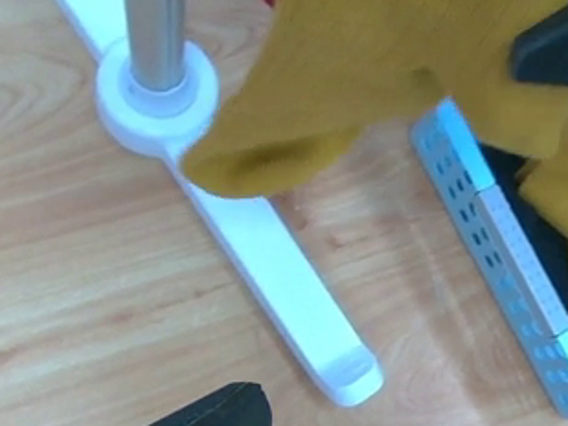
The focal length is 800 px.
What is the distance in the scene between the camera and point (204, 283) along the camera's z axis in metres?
0.432

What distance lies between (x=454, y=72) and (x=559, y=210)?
0.756 ft

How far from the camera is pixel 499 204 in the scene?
371mm

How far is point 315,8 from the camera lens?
0.209 metres

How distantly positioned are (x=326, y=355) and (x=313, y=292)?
1.29 inches

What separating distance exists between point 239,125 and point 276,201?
7.03 inches

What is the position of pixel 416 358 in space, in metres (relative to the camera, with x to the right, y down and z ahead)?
(0.072, 0.081, 0.434)

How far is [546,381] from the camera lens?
0.420m

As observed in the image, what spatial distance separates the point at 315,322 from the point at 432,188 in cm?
10.9

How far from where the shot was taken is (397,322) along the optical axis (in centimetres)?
43.8

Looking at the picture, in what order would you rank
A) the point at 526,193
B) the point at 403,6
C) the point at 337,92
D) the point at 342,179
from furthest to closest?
the point at 342,179, the point at 526,193, the point at 337,92, the point at 403,6

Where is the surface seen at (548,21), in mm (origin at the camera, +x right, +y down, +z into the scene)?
(62, -46, 186)

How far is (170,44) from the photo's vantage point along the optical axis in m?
0.365

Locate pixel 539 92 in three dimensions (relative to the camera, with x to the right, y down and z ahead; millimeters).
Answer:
(66, -32, 203)

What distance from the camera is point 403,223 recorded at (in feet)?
1.484

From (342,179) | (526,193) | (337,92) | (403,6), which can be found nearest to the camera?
(403,6)

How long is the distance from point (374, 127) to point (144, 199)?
0.130 metres

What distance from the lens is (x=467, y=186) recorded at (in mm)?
408

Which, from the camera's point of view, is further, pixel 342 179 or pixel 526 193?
pixel 342 179

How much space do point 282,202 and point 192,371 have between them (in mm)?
101

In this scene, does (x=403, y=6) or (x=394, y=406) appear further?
(x=394, y=406)

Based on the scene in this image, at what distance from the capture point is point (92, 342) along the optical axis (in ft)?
1.374

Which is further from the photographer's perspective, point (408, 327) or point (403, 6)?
point (408, 327)
